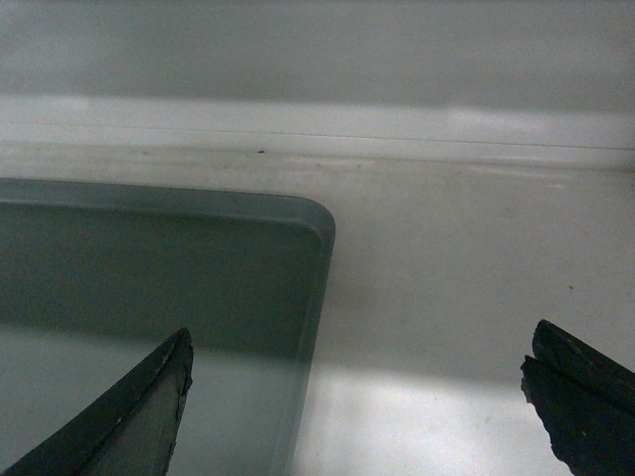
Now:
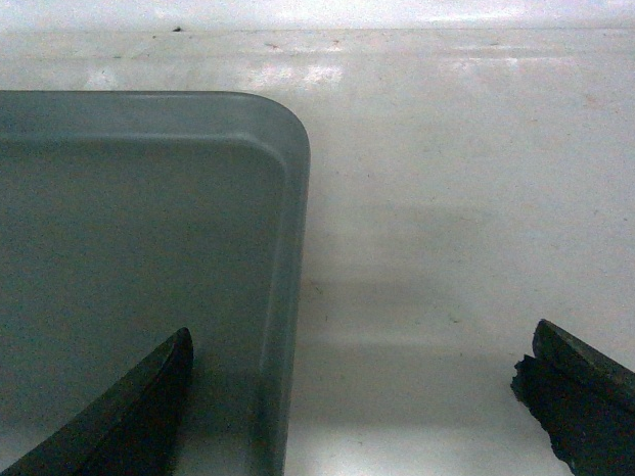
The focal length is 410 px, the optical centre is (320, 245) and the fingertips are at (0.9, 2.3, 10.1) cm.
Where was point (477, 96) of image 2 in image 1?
[438, 204]
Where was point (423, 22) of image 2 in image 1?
[414, 156]
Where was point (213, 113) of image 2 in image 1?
[284, 207]
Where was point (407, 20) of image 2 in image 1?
[404, 154]
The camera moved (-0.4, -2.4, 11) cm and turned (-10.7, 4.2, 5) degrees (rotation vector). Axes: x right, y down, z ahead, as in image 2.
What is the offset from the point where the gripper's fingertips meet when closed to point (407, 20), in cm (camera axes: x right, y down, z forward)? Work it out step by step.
In image 1: (404, 154)
Lens distortion: small
Corrected for the turn = (404, 154) rotated by (10.7, -4.2, -5) degrees = (365, 65)
Parallax in y = 65 - 20 = 45 px
Pixels from centre = 65 - 245 = -180 px
Depth = (focal length × move down - pixels from centre × move ahead) / parallax = (410 × (-2.4) - (-180) × 11) / 45 = (-984 - (-1980)) / 45 = 996 / 45 = 22.1 cm
Right of the camera = (x - centre x) × depth / focal length = (407 - 320) × 22.1 / 410 = 4.7 cm
Down from the camera = (y - centre y) × depth / focal length = (20 - 245) × 22.1 / 410 = -12.1 cm
Offset = (right, down, depth) - fingertips = (4.7, -12.1, 22.1) - (0.9, 2.3, 10.1) = (3.8, -14.4, 12.0) cm
Between the fingers? no
